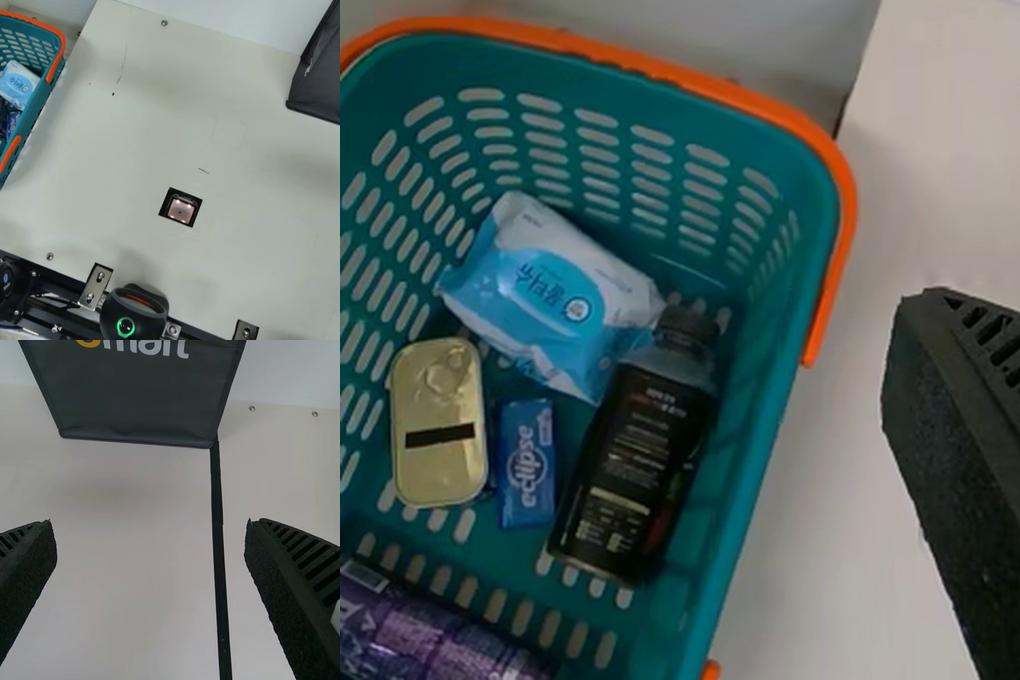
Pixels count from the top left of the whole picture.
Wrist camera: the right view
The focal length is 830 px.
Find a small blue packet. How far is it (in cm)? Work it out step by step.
Position in the image: (527, 467)
Edges: (526, 399), (526, 526)
Size in pixels = 526 - 399 = 127 px
Actual size ≈ 7.7 cm
Depth = focal length × actual size / size in pixels = 830 × 7.7 / 127 = 50.3 cm
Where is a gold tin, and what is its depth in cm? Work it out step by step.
Position in the image: (438, 399)
Edges: (433, 339), (442, 508)
Size in pixels = √((442 - 433)² + (508 - 339)²) = 169 px
Actual size ≈ 10.2 cm
Depth = focal length × actual size / size in pixels = 830 × 10.2 / 169 = 50.1 cm
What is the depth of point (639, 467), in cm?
46.6
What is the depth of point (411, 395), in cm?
50.7
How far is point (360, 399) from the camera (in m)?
0.50
